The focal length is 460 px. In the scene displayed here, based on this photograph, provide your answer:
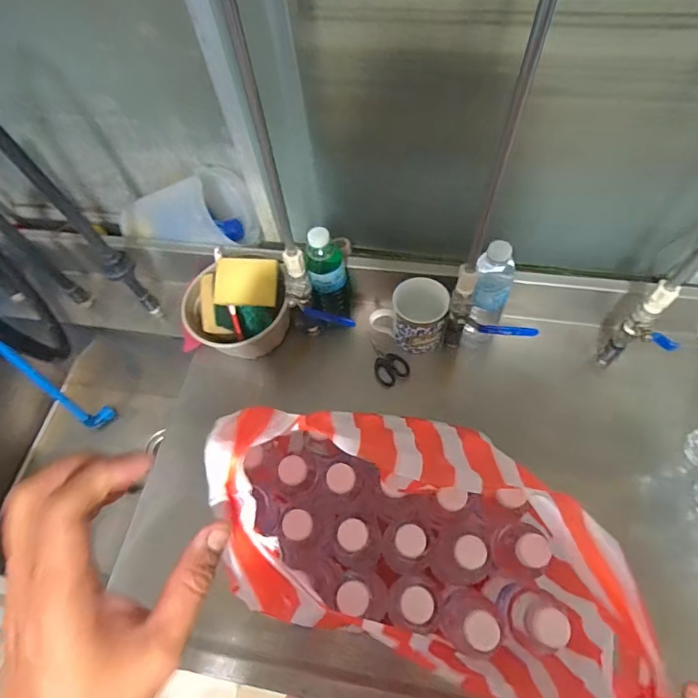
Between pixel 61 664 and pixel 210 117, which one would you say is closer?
pixel 61 664

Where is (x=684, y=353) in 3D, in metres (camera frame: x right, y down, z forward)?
(0.547, 0.008, 0.746)

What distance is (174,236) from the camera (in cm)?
80.3

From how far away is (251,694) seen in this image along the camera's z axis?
1.261m

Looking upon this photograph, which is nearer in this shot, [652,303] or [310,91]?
[652,303]

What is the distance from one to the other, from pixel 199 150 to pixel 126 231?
0.204 meters

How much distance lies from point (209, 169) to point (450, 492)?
0.630 m

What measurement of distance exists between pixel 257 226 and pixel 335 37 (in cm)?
32.9

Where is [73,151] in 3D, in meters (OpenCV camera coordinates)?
(-0.501, -0.359, 0.832)

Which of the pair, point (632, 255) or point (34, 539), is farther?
point (632, 255)

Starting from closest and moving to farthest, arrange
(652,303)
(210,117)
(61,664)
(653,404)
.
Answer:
(61,664), (652,303), (210,117), (653,404)

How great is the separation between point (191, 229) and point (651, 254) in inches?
29.71

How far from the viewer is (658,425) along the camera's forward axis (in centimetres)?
79.2

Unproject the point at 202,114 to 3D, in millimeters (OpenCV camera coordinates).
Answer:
(-230, -367, 715)

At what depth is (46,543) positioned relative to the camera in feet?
0.685

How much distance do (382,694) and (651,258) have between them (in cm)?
75.3

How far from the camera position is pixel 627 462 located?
842 mm

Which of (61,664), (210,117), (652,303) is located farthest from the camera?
(210,117)

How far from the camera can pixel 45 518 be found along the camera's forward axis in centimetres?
21.2

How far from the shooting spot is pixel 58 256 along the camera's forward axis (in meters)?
0.805

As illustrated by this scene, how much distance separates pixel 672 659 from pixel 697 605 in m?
0.077

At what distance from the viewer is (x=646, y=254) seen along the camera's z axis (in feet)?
2.419

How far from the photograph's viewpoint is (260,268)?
28.72 inches
